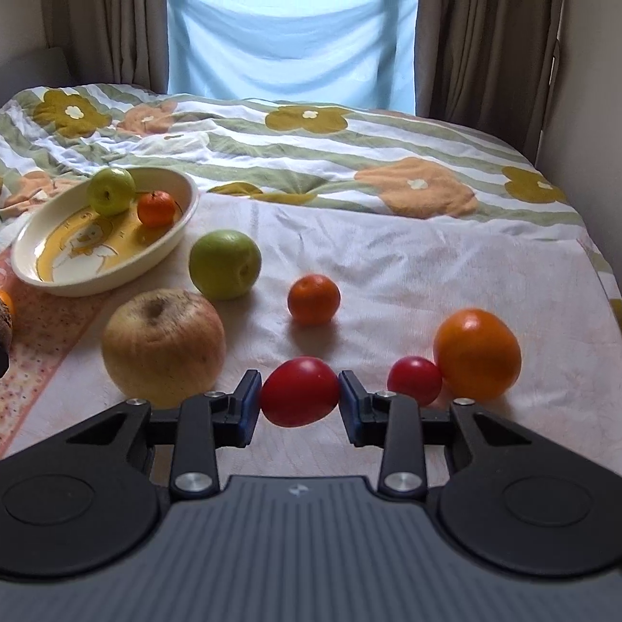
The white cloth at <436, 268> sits 29.7 cm from the camera.
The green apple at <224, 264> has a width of 5.4 cm.
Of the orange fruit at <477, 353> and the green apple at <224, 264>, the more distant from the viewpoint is the green apple.
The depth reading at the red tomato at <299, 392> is 12.6 cm.
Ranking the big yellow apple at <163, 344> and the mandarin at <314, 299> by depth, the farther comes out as the mandarin.
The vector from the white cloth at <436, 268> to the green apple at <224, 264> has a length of 18.0 cm.
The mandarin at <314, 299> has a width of 3.6 cm.
